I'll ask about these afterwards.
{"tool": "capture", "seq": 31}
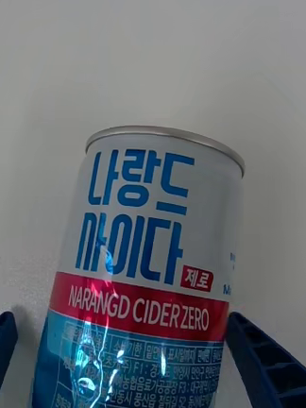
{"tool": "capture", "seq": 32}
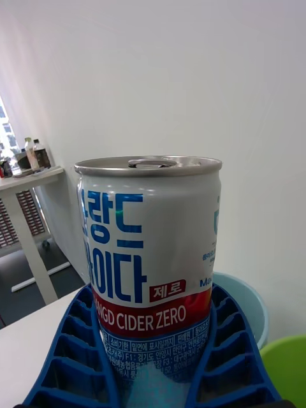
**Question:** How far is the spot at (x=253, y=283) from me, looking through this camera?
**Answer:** about 44.8cm

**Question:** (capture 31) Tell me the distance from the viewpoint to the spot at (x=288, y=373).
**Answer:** about 10.5cm

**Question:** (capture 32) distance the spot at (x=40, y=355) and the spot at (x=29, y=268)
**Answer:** about 264.9cm

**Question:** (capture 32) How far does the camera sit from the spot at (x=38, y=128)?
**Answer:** about 156.2cm

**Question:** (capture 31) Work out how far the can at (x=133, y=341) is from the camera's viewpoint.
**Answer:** about 8.9cm

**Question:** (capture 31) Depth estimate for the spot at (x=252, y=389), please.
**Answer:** about 11.0cm

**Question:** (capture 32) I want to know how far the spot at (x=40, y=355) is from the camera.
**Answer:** about 57.9cm

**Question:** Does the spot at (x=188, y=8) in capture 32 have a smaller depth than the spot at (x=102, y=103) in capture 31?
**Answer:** no

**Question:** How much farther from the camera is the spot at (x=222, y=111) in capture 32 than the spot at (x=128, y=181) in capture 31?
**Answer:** 29.0cm

